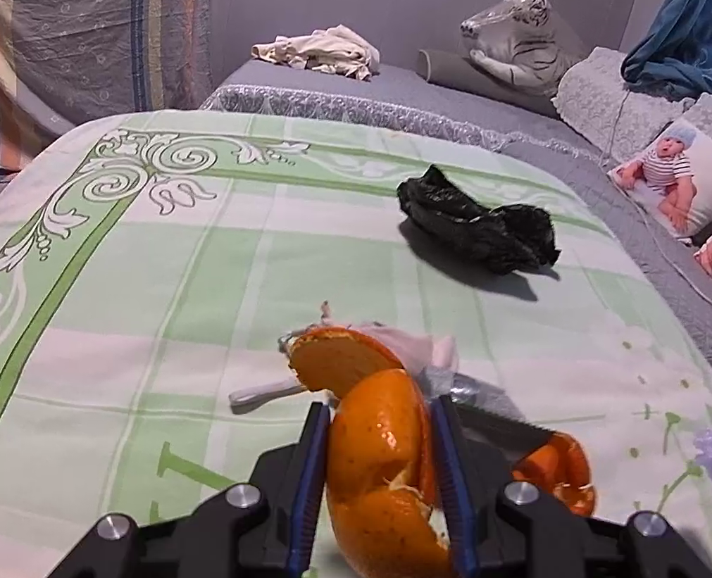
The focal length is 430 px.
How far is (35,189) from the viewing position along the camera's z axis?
1.141ft

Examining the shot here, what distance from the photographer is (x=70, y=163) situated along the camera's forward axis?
38.9 centimetres

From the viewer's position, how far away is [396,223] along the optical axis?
1.289 ft

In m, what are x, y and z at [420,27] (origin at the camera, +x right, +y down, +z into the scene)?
(0.311, -1.342, 1.906)

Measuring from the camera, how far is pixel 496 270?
1.157 ft

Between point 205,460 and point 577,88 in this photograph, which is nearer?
point 205,460

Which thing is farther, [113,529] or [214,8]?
[214,8]

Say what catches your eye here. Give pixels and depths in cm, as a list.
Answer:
- green patterned bedspread (98, 322): 24.3 cm
- large orange peel (379, 505): 9.2 cm

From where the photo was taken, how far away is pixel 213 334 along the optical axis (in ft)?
0.842

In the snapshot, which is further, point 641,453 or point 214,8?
point 214,8

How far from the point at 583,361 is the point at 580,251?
0.174 meters

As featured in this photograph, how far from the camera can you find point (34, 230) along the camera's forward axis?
299 mm

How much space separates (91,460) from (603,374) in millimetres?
335

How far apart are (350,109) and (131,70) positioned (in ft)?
3.282

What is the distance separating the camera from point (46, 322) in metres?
0.232

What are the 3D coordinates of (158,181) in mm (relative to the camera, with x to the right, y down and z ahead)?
(-194, -106, 385)

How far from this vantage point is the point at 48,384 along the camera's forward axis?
0.200 meters

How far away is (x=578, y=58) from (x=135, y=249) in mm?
2362
